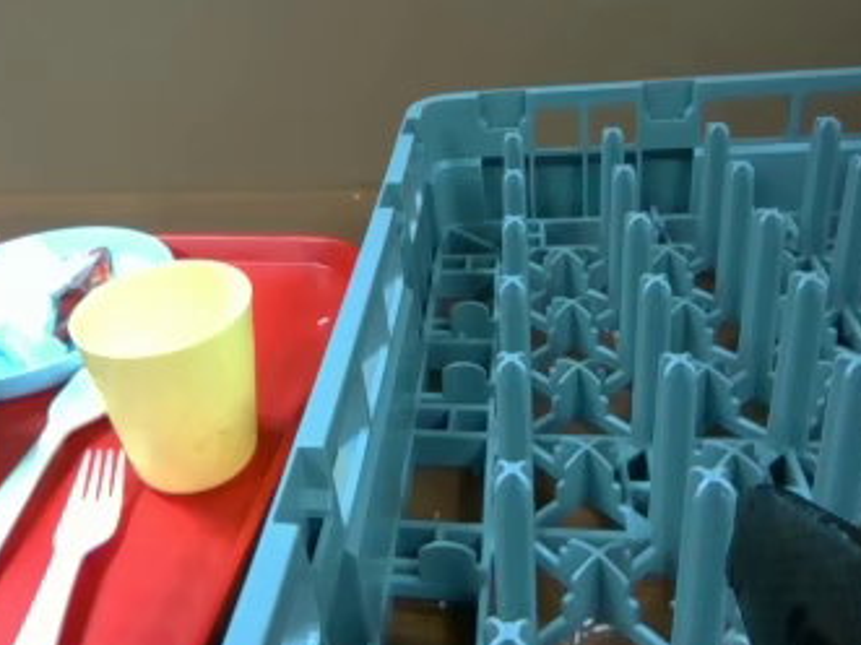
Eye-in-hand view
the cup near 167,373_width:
64 mm
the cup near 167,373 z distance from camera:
329 mm
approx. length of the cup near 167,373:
100 mm
